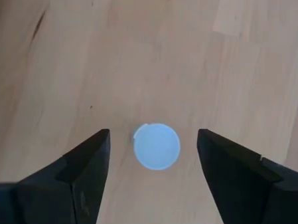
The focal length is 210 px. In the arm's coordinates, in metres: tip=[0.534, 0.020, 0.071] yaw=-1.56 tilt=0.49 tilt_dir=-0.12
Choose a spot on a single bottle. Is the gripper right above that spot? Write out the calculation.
Single bottle: at (157, 146)
Where the gripper would land: (150, 143)
Gap right in the picture ~ 0.004 m
Gap up in the picture ~ -0.002 m
Picture right, in the arm's axes = (cos(yaw), sin(yaw)) = (cos(-1.56), sin(-1.56)) = (0.011, -1.000)
Picture up, in the arm's axes = (-sin(yaw), cos(yaw)) = (1.000, 0.011)
Move = gap right * picture right + gap up * picture up = 0.004 * (0.011, -1.000) + (-0.002) * (1.000, 0.011) = (-0.002, -0.004) m
New position = tip + move = (0.534, 0.020) + (-0.002, -0.004) = (0.532, 0.016) m
Distance to move = sqrt((-0.002)**2 + (-0.004)**2) = 0.004 m
Lined up (within 0.02 m)? 0.004 < 0.02, so yes
